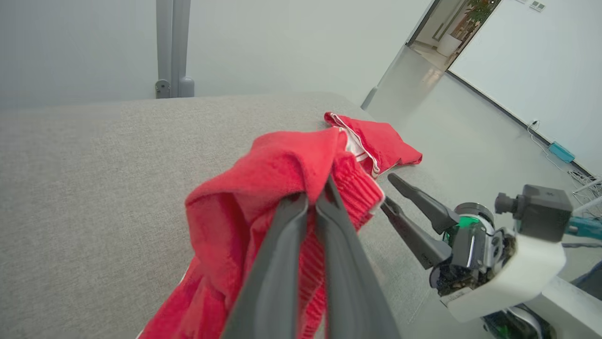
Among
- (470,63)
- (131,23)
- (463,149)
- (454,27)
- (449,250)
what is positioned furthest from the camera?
(454,27)

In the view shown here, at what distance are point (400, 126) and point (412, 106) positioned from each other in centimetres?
52.8

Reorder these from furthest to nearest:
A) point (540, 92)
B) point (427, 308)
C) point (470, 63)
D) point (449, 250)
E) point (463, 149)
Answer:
point (470, 63), point (540, 92), point (463, 149), point (427, 308), point (449, 250)

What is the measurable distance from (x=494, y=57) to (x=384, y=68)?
9.632 ft

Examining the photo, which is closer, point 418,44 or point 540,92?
point 540,92

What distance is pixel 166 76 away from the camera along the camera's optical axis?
0.627 m

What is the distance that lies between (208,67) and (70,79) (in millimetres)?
327

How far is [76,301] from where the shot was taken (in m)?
0.173

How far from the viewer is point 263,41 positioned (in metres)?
0.720

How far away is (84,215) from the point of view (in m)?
0.216

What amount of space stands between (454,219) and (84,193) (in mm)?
386

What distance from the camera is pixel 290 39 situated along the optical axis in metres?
0.765

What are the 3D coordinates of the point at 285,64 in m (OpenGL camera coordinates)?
(-0.056, 0.353, -0.827)

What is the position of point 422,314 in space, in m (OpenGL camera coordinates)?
(0.167, -0.210, -0.305)

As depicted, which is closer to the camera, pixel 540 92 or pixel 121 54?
pixel 121 54

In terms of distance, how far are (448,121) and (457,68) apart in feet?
5.773

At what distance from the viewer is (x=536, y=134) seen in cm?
272.6

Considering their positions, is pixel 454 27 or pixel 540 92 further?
pixel 454 27

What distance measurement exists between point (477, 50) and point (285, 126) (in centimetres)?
390.3

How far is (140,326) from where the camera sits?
0.180 metres

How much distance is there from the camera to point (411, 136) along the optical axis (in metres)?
1.699

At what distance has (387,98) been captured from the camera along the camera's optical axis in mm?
2033

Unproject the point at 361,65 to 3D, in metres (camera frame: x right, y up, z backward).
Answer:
(0.280, 0.447, -1.051)
